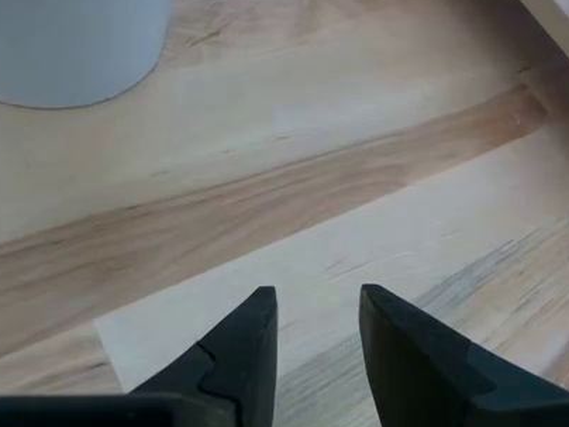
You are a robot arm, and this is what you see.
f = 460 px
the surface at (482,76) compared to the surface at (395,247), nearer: surface at (395,247)
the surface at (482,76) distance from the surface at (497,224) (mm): 93
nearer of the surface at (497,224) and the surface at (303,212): surface at (303,212)
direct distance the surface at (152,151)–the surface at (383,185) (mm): 96
